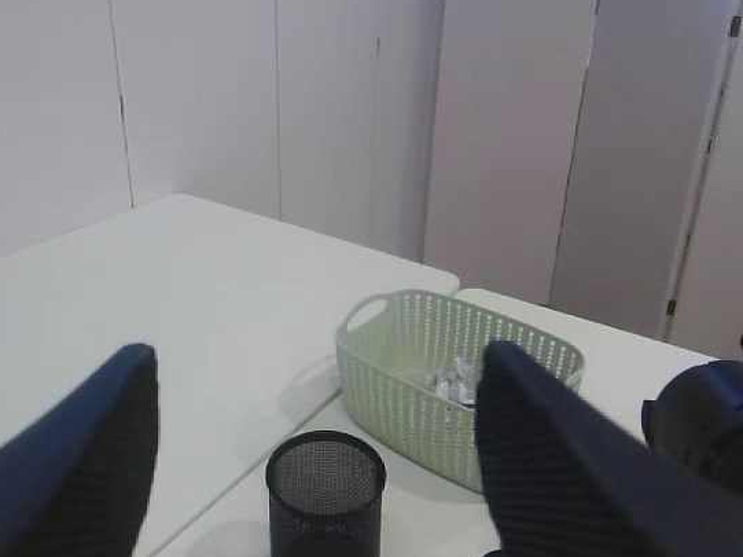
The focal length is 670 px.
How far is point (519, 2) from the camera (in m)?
1.894
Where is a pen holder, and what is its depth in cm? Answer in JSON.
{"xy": [326, 498], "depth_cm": 53.4}
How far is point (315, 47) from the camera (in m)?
1.597
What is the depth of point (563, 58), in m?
1.891
